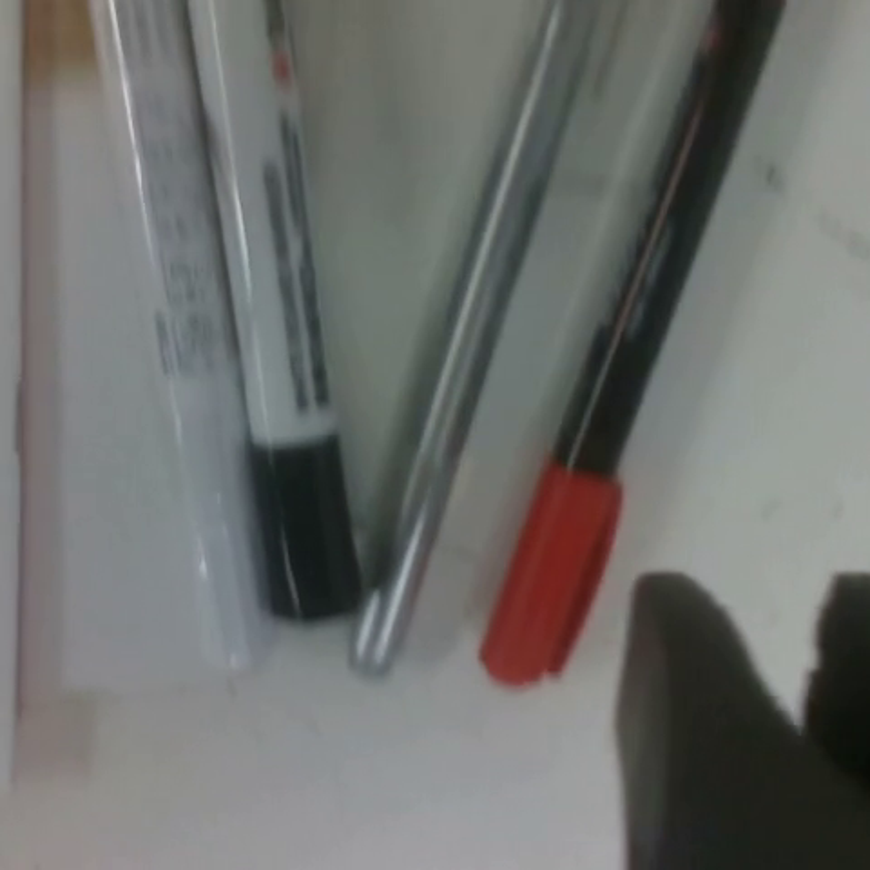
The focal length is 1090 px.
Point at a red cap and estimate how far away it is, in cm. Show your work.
Position in the image: (568, 533)
Opposite edges: (515, 685), (589, 475)
Span in the image = √((589 − 515)² + (685 − 475)²) = 223 px
Physical span ≈ 4.1 cm
Distance = focal length × physical span / span in the image = 1090 × 4.1 / 223 = 20.0 cm
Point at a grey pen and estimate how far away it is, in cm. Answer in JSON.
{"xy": [435, 435], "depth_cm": 18.8}
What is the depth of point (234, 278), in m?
0.173
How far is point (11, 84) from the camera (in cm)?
18.0
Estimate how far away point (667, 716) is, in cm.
8.5
